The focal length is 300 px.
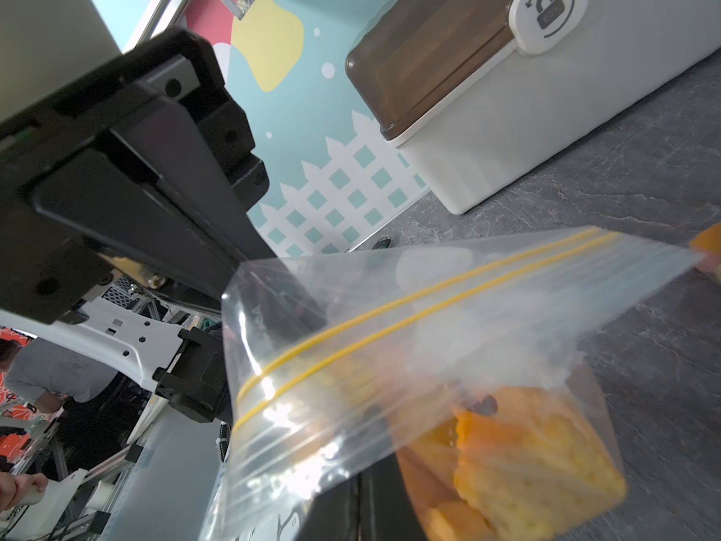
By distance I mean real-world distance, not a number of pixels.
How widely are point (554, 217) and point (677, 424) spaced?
18.0 cm

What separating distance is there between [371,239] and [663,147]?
1.185 feet

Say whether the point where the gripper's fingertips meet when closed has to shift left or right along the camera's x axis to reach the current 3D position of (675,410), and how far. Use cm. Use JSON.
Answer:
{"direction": "right", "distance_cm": 17.3}

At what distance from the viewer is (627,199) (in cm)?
25.5

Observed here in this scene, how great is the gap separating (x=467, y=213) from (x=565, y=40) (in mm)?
180

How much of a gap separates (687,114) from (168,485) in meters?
0.81

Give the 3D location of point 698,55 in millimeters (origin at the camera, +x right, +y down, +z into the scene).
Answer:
(308, -182, 274)

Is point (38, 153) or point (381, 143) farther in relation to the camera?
point (381, 143)

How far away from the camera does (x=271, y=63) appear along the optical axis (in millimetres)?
449

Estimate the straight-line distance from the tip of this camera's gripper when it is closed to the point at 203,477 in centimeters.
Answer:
48.9

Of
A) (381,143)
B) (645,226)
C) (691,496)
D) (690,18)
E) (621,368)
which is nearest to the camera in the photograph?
(691,496)

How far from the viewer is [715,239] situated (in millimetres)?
185

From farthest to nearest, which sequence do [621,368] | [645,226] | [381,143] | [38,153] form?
1. [381,143]
2. [645,226]
3. [621,368]
4. [38,153]

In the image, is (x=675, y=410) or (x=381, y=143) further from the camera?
(x=381, y=143)

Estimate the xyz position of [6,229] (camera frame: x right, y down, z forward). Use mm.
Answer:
(-92, -10, 77)

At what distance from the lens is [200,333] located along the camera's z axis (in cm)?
36.1

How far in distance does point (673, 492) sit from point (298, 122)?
0.55 metres

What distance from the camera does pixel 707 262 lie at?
193 mm

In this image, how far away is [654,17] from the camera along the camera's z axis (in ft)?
0.82

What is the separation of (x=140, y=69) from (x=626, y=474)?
282mm

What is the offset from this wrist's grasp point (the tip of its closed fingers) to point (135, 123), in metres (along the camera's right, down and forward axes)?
(-0.063, -0.087, -0.012)

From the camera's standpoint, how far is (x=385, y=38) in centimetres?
26.8

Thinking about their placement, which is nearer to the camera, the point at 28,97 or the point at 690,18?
the point at 28,97

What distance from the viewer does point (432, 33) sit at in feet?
0.86

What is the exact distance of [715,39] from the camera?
0.874 feet

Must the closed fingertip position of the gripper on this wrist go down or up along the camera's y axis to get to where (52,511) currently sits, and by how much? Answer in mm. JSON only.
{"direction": "down", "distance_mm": 468}

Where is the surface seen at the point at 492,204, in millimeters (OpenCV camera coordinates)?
(159, -76, 367)
